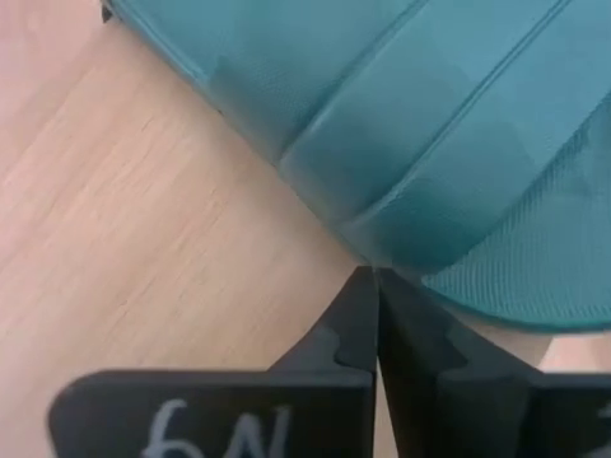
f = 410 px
Can you see whether the spot at (22, 134) or the spot at (485, 206) is farther from the camera?
The spot at (22, 134)

I'd like the distance from the camera to the spot at (138, 326). Report lengths in centimeters. Round it.
13 centimeters

Q: distance between the spot at (138, 326) and the spot at (22, 134) (centimeters)? Round it.
8 centimeters

Depth estimate for the spot at (579, 271), please. Report lengths in centimeters. Round it.
11 centimeters

